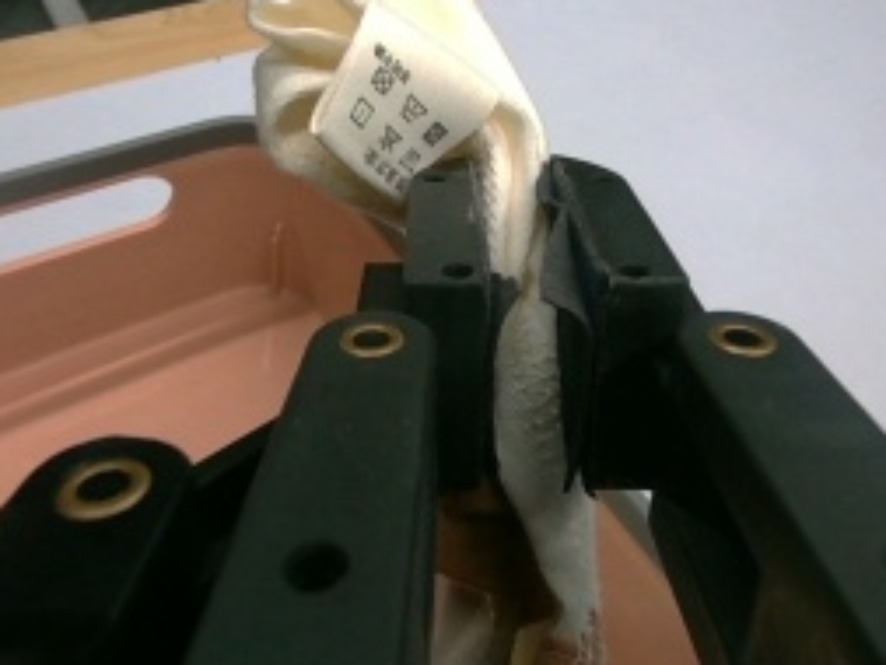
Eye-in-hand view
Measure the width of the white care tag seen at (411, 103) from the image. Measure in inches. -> Roughly 0.7in.
